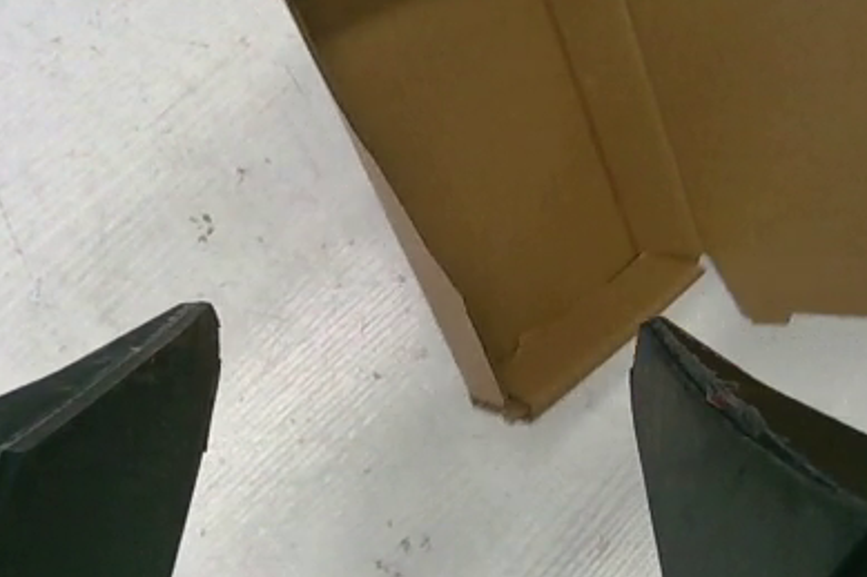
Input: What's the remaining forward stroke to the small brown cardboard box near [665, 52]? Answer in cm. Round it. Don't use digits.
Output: Eleven centimetres
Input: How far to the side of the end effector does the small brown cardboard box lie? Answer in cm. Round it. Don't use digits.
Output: Six centimetres right
